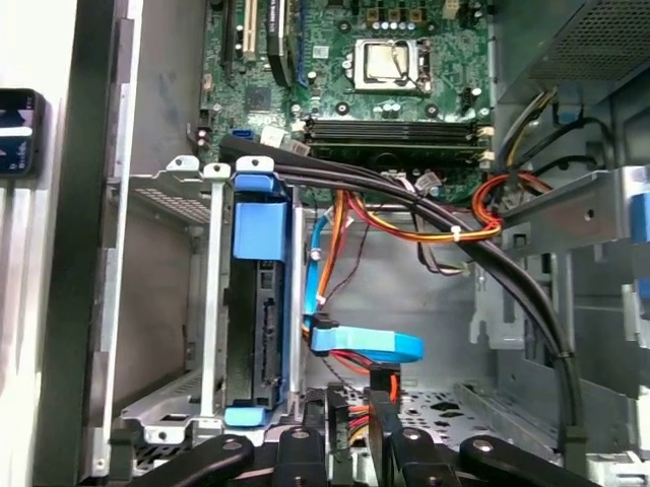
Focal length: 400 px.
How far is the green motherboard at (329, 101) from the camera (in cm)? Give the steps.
Physical size ≈ 24.2 cm
Edges: (201, 101), (490, 101)
Apparent size = 490 - 201 = 289 px
Depth = focal length · physical size / apparent size = 400 · 24.2 / 289 = 33.5 cm
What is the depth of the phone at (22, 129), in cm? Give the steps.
Physical size ≈ 7.8 cm
Edges: (22, 88), (22, 177)
Apparent size = 177 - 88 = 89 px
Depth = focal length · physical size / apparent size = 400 · 7.8 / 89 = 35.1 cm
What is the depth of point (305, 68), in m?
0.337
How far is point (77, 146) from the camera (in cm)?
17.2
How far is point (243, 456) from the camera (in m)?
0.098
